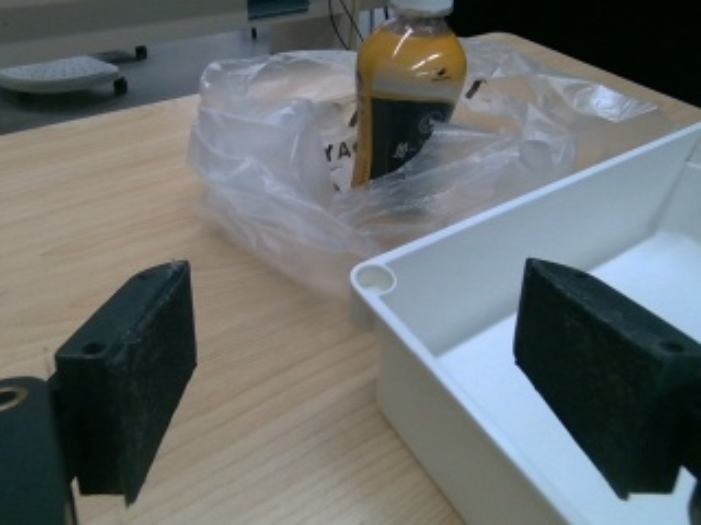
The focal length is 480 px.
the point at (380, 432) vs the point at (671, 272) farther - The point at (671, 272).
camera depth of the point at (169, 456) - 211 millimetres.
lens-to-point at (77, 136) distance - 401 millimetres.
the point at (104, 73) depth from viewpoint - 1629 millimetres.
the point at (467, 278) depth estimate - 247 millimetres.
